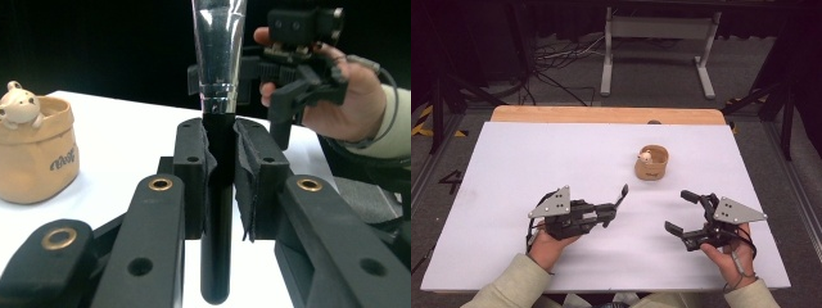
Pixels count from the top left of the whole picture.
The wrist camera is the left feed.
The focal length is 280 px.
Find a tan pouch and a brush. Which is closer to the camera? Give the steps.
Tan pouch: pixel (26, 157), depth ≈ 23.5 cm
Brush: pixel (217, 212), depth ≈ 9.9 cm
Depths: 9.9 < 23.5
Closer: brush
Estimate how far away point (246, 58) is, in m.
0.275
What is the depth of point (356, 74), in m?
0.244
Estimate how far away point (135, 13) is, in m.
0.817
